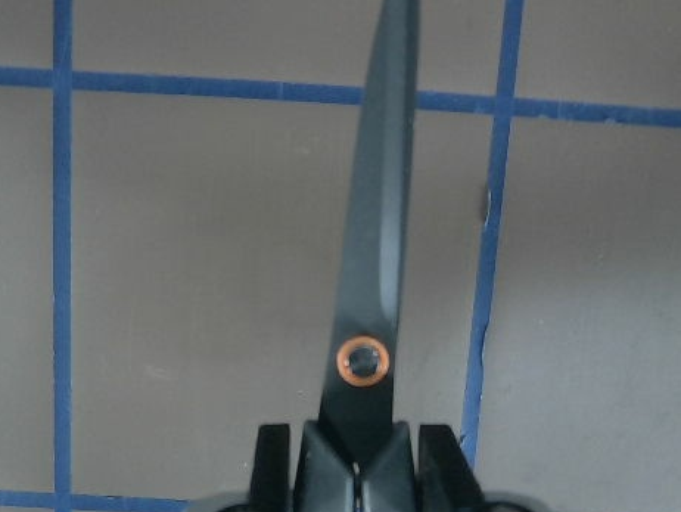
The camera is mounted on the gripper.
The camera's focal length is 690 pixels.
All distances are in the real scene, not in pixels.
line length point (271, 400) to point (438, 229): 13.7 cm
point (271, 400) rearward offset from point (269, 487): 27.4 cm
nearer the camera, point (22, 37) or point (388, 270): point (388, 270)
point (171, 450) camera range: 39.5 cm
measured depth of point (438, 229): 39.0 cm
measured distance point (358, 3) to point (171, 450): 27.1 cm
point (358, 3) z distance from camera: 37.4 cm
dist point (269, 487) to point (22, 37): 32.9 cm
